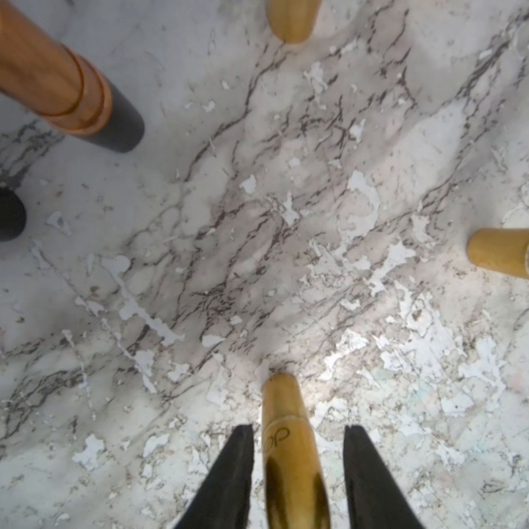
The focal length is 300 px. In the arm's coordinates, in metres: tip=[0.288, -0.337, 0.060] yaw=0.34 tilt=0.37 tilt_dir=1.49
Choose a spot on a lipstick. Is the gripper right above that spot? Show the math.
Lipstick: pixel (292, 458)
Going straight down, the gripper lands at: (296, 437)
Gap right in the image: about -0.002 m
Gap up in the image: about -0.003 m
Image right, in the arm's axes = (cos(yaw), sin(yaw)) = (cos(0.34), sin(0.34)) = (0.943, 0.333)
Image up, in the arm's axes = (-sin(yaw), cos(yaw)) = (-0.333, 0.943)
Move = gap right * image right + gap up * image up = -0.002 * (0.943, 0.333) + (-0.003) * (-0.333, 0.943) = (-0.001, -0.003) m
Target = tip + move = (0.288, -0.337) + (-0.001, -0.003) = (0.287, -0.340) m
Distance to move = sqrt((-0.001)^2 + (-0.003)^2) = 0.003 m
Lined up (within 0.02 m)? 0.003 < 0.02, so yes
